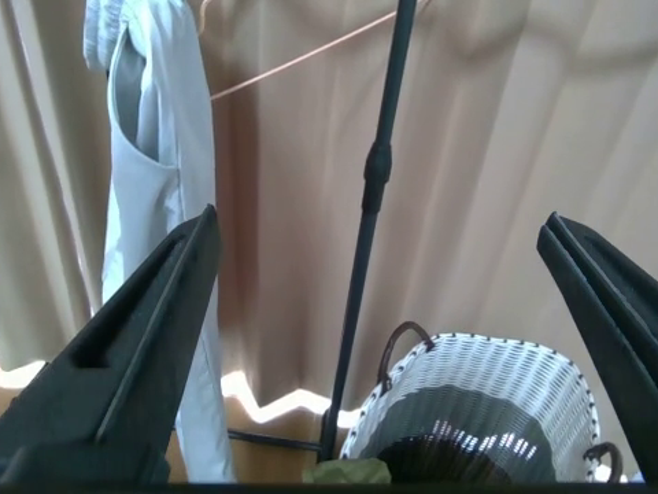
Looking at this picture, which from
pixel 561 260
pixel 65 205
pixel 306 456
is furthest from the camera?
pixel 306 456

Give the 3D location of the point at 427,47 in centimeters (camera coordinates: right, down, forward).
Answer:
(13.6, -27.5, 60.3)

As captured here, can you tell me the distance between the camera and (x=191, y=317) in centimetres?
14.8

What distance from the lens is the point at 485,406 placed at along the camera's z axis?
91.6 cm

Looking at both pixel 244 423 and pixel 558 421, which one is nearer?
pixel 558 421

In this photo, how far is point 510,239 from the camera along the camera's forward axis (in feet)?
2.483

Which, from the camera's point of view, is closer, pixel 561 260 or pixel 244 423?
pixel 561 260

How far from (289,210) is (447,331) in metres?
0.409

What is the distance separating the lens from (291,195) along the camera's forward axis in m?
0.786

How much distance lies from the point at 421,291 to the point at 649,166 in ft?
1.405

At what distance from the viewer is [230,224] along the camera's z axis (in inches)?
34.02

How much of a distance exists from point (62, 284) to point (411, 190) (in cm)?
70.8

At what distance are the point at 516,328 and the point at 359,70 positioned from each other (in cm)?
59.1

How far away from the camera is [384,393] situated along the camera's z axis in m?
0.700

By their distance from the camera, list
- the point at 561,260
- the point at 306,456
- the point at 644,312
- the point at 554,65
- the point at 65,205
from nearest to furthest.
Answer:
the point at 644,312
the point at 561,260
the point at 554,65
the point at 65,205
the point at 306,456

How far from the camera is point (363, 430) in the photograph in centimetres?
66.1

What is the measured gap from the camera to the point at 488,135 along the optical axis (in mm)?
654

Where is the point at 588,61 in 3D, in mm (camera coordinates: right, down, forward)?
(356, -255, 586)

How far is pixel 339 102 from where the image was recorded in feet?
2.195

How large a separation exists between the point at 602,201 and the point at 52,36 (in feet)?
2.903

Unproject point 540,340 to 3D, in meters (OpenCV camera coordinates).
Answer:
(0.442, 0.196, 0.899)

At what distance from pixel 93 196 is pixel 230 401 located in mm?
628

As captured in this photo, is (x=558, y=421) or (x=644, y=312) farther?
(x=558, y=421)
